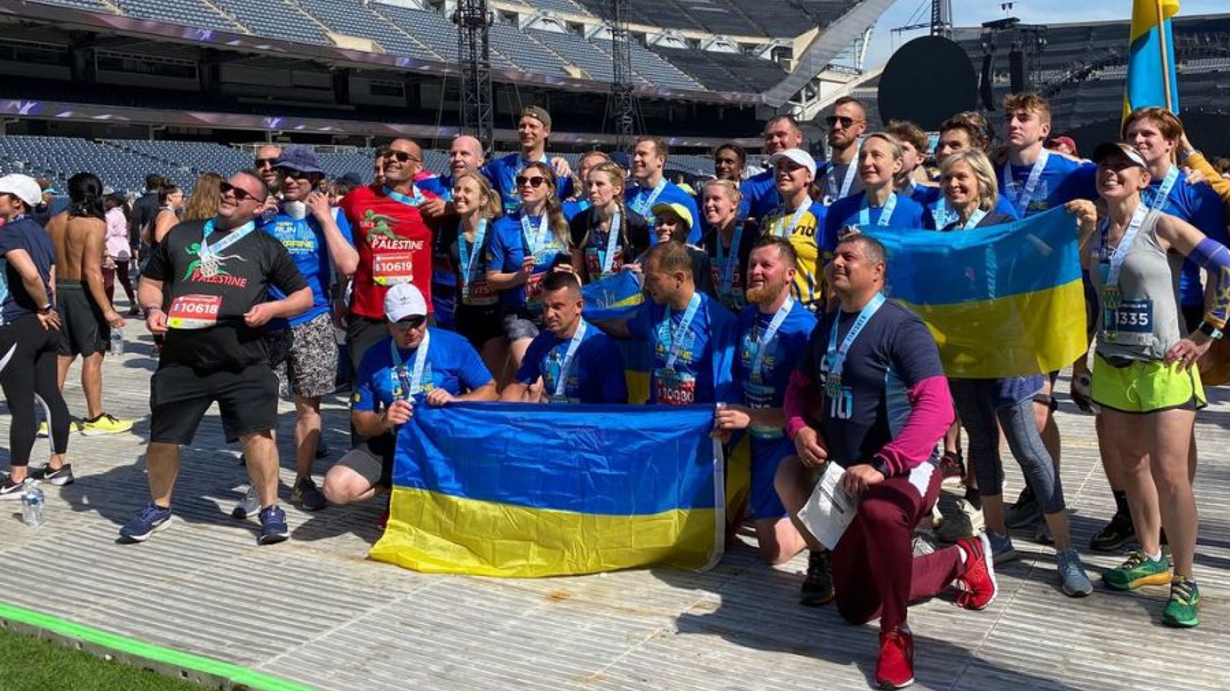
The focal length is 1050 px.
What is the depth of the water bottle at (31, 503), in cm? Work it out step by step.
Edges: (32, 479), (32, 528)
Actual span ~ 26.3 cm
Apparent span = 528 - 479 = 49 px
Depth = focal length * actual span / apparent span = 1050 * 26.3 / 49 = 563.6 cm
